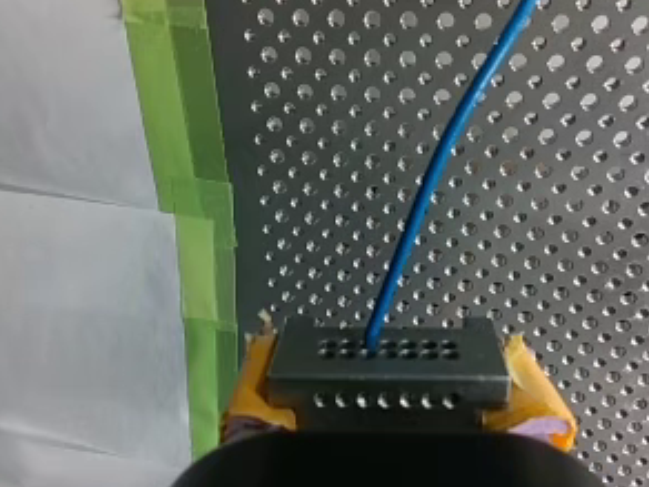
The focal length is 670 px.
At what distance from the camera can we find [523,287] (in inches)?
16.48

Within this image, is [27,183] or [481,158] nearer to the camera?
[481,158]

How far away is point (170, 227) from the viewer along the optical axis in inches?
18.03

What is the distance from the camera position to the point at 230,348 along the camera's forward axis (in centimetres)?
49.0

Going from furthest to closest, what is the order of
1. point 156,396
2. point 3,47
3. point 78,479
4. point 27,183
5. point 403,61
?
point 78,479, point 156,396, point 27,183, point 3,47, point 403,61

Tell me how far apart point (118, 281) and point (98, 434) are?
0.163 m

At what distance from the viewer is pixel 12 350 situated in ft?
1.839

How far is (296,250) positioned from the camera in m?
0.441

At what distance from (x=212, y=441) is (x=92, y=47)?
30.4cm

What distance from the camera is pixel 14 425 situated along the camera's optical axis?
0.609 m

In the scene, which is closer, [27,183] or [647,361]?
[647,361]

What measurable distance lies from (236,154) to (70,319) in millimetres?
205

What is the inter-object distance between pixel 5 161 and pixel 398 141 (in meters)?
0.267

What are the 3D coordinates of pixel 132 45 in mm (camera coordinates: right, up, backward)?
(-112, 115, -408)

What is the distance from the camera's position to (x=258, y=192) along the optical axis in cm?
42.9

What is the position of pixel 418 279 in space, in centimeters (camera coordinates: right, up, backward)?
(6.1, -2.3, -42.9)

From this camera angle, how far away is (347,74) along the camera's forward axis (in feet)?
1.257

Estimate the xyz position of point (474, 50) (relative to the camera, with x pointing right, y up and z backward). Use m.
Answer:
(0.081, 0.105, -0.361)

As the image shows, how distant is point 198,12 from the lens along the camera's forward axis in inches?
15.31

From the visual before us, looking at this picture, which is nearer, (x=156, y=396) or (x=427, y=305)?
(x=427, y=305)

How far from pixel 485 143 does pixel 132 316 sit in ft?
0.941

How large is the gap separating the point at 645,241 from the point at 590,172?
0.057 metres

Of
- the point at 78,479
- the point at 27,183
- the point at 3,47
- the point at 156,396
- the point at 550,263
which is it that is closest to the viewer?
the point at 550,263
